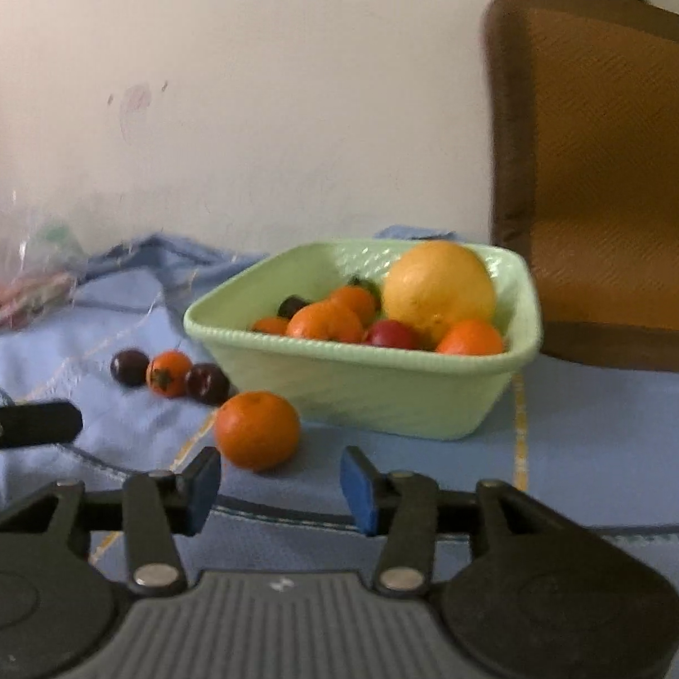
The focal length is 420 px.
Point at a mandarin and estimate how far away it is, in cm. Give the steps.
Pixel: (257, 430)
Endpoints: (214, 432), (300, 432)
Apparent span = 300 − 214 = 86 px
True span ≈ 3.9 cm
Depth = focal length × true span / apparent span = 420 × 3.9 / 86 = 19.0 cm
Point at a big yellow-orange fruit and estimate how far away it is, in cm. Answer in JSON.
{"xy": [440, 287], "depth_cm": 21.1}
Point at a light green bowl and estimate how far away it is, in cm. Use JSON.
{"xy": [367, 396], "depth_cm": 17.9}
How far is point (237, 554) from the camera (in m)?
0.15
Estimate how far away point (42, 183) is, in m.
0.47
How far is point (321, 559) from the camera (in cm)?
14.0
